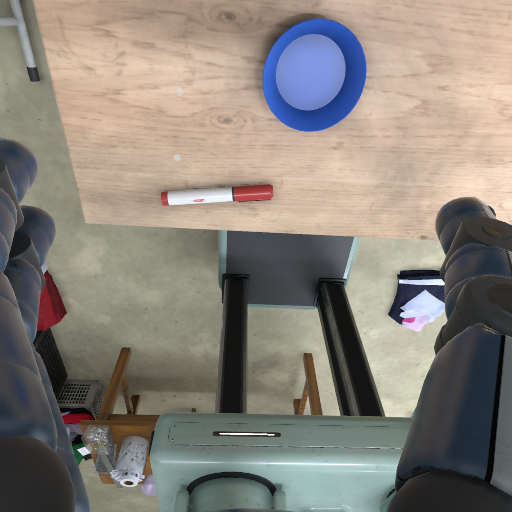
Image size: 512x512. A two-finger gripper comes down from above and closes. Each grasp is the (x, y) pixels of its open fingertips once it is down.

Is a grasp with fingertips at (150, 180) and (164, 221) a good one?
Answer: No

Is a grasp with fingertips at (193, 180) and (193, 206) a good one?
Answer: Yes

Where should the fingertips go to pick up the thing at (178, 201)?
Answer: [[216, 178], [219, 206]]

